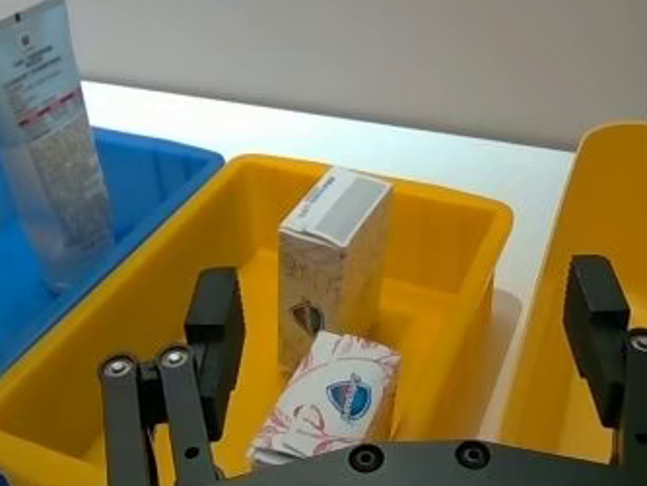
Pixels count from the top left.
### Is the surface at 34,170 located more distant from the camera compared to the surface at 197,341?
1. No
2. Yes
2

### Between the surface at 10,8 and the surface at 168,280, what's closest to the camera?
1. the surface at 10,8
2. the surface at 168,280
2

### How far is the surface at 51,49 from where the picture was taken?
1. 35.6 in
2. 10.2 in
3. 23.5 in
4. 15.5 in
4

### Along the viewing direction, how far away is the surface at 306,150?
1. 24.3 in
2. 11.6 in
1

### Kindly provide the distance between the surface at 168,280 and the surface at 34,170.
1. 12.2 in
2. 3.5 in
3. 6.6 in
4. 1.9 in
2

